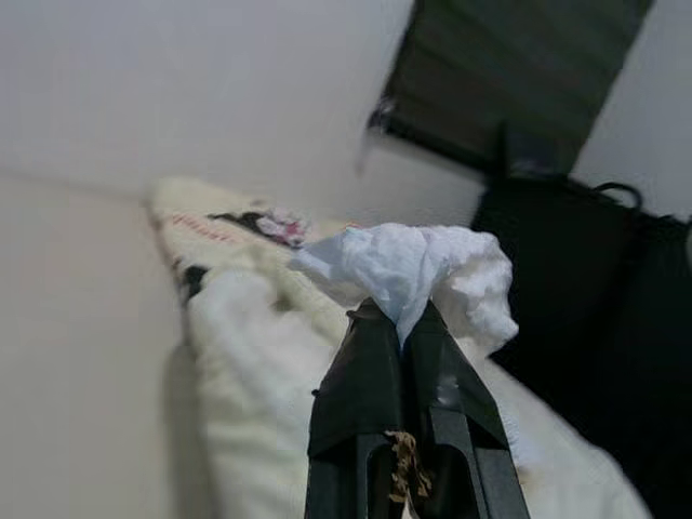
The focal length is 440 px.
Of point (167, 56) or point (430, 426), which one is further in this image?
point (167, 56)

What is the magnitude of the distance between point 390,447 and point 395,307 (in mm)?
30

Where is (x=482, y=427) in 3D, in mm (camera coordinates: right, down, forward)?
(21, 26, 65)

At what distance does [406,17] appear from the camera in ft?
3.546

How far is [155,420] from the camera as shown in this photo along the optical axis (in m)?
0.365

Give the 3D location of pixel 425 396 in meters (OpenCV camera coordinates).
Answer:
(0.012, 0.022, 0.068)

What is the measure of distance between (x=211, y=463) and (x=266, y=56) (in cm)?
90.0

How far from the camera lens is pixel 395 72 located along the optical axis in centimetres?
111.3

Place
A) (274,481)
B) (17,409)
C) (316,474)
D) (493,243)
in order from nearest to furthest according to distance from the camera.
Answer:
1. (316,474)
2. (493,243)
3. (274,481)
4. (17,409)

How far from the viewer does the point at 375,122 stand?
1146 mm

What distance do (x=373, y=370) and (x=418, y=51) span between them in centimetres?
117.6

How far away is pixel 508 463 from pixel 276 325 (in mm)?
365

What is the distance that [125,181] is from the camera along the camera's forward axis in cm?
92.1

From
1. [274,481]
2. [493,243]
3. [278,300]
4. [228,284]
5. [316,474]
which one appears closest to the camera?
[316,474]

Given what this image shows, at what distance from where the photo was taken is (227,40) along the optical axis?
0.918 meters

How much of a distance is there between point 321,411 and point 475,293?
2.55 inches

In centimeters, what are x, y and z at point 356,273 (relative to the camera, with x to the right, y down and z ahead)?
(0.2, 0.4, 10.0)

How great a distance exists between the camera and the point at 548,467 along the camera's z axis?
48.9 cm

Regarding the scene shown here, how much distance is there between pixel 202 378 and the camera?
30.7cm

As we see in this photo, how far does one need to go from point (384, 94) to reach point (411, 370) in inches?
45.24

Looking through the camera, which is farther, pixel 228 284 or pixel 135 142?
pixel 135 142

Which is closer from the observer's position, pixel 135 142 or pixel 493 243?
pixel 493 243

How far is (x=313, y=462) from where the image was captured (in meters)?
0.065
